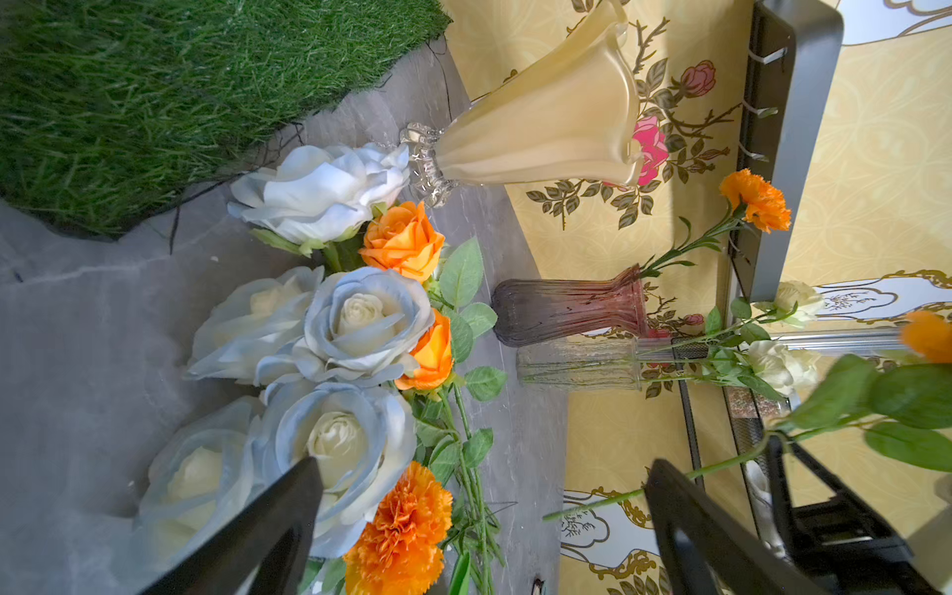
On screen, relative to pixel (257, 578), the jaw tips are higher.
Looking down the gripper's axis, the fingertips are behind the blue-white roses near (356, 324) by 9.4 cm.
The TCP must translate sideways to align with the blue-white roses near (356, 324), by 6.8 cm to the left.
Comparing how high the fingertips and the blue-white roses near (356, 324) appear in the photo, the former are lower.
